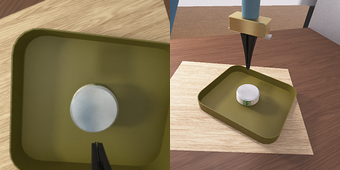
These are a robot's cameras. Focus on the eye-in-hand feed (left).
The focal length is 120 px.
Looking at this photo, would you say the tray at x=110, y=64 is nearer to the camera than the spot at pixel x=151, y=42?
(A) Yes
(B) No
(B)

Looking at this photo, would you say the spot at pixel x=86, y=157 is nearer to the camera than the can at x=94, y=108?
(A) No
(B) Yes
(A)

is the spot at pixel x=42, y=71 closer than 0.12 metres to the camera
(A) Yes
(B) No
(B)

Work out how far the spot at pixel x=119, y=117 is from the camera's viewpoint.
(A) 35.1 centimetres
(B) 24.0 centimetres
(B)

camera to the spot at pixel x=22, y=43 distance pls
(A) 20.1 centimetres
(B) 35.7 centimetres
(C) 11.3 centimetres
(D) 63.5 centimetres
(A)

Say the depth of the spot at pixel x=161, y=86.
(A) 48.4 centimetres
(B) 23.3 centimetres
(B)

